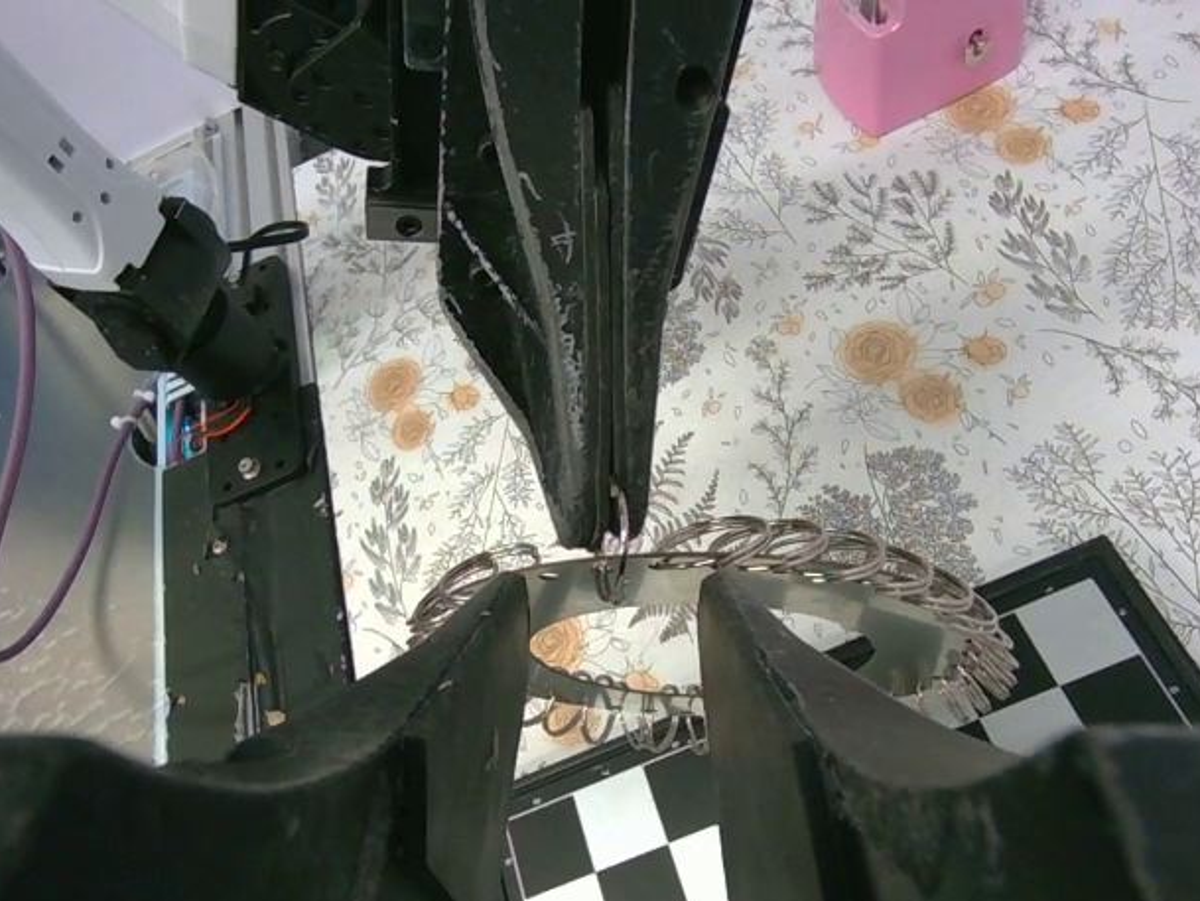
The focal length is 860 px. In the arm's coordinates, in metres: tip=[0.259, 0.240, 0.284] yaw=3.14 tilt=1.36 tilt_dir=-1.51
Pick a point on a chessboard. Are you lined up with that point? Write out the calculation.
Chessboard: at (611, 862)
Where the gripper would land if it went straight down: (638, 615)
Error right in the picture ~ -0.081 m
Error up in the picture ~ -0.029 m
Picture right, in the arm's axes = (cos(yaw), sin(yaw)) = (cos(3.14), sin(3.14)) = (-1.000, 0.002)
Picture up, in the arm's axes = (-sin(yaw), cos(yaw)) = (-0.002, -1.000)
Move = error right * picture right + error up * picture up = -0.081 * (-1.000, 0.002) + (-0.029) * (-0.002, -1.000) = (0.081, 0.029) m
Goal = tip + move = (0.259, 0.240) + (0.081, 0.029) = (0.340, 0.269) m
Length of the move = sqrt(0.081**2 + 0.029**2) = 0.086 m
Lined up (within 0.02 m)? 0.086 >= 0.02, so no
